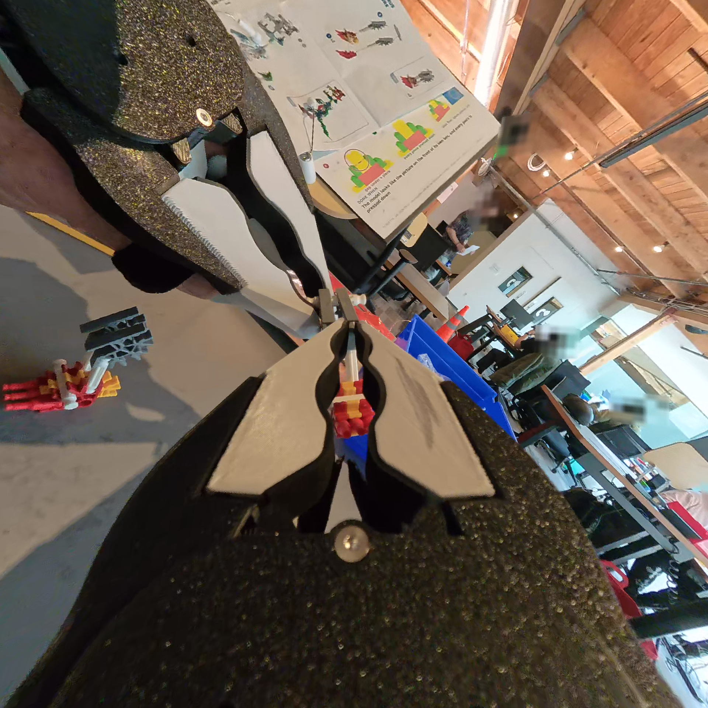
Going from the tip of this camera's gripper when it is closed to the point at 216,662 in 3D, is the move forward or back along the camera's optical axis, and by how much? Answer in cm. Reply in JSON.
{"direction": "back", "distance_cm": 11.3}

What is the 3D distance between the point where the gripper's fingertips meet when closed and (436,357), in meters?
0.418

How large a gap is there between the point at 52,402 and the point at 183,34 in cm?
19.0

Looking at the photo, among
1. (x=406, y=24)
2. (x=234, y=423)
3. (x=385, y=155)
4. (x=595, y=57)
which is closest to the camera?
(x=234, y=423)

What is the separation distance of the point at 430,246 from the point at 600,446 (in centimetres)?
194.9

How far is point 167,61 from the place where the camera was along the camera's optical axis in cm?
9.9

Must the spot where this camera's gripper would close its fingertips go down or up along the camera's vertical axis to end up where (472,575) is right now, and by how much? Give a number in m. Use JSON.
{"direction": "down", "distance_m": 0.050}

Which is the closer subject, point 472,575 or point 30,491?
point 472,575

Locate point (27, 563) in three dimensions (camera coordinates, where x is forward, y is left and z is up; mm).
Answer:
(133, 146, -94)

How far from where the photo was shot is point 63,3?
79 millimetres

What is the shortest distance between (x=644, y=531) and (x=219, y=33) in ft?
10.638

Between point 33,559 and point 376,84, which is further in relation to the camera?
point 376,84

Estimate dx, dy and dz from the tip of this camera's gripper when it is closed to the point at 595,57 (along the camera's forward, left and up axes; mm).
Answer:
(3060, -2613, 3189)

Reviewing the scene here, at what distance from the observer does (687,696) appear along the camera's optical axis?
6.980 feet

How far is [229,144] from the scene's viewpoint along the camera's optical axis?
5.19 inches

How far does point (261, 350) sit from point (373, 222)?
0.191 meters

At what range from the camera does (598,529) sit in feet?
7.732

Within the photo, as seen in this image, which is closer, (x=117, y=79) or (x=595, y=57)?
(x=117, y=79)

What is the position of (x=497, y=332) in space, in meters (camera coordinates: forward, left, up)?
(4.146, -2.000, 0.306)

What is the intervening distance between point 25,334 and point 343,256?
4.639 ft

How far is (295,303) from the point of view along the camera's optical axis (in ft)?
0.486

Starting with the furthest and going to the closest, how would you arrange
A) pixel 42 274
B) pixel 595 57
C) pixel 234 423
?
pixel 595 57 > pixel 42 274 > pixel 234 423

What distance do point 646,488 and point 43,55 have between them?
2.804 metres

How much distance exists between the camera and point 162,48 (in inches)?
3.84

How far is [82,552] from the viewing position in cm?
14.6

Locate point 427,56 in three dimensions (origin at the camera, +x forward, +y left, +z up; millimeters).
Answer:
(396, -98, 396)

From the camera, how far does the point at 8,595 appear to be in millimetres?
124
